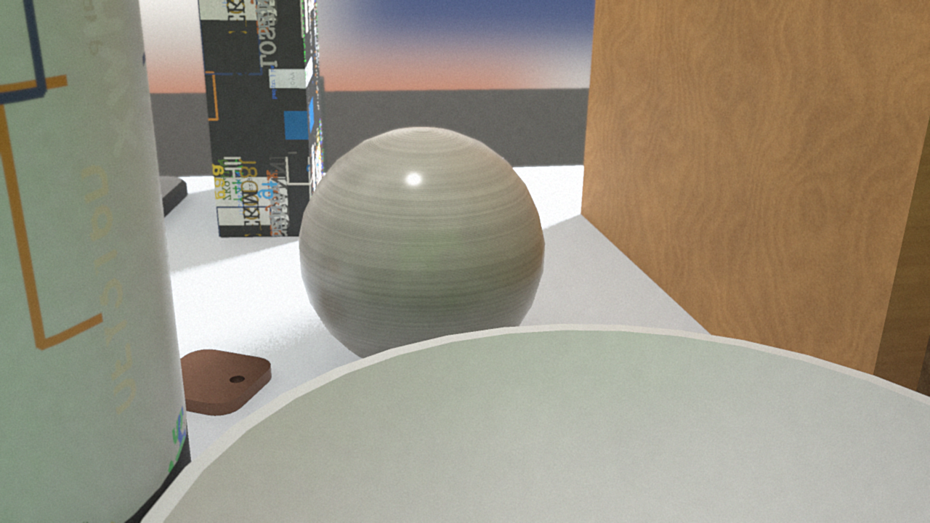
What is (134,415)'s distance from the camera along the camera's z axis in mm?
113

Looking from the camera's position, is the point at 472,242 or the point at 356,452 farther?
the point at 472,242

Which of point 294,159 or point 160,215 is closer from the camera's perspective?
point 160,215

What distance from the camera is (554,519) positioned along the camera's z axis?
16.4cm

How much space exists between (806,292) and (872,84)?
54 millimetres

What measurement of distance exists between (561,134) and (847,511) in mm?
3617

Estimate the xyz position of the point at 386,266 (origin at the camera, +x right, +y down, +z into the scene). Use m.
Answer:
(-0.018, 0.001, 0.200)

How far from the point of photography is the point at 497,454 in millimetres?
167

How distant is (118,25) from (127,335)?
3.9 centimetres

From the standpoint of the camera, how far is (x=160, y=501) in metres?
0.121

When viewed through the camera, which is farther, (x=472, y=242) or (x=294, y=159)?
(x=294, y=159)

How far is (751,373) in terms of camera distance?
0.552ft

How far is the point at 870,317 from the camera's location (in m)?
0.190

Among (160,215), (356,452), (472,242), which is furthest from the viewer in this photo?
(472,242)

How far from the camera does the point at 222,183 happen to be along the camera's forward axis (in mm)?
328

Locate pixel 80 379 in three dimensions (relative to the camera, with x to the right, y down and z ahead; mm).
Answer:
(-47, 14, 103)

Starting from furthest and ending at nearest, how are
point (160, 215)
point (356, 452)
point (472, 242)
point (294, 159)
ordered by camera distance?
point (294, 159)
point (472, 242)
point (356, 452)
point (160, 215)

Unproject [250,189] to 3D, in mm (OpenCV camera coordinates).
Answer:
(-84, -28, 330)

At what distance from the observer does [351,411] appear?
155 millimetres

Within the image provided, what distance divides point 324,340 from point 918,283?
0.519ft

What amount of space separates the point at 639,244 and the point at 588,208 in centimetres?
5.4

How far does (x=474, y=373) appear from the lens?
0.558 ft

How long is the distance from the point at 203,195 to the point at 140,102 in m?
0.289
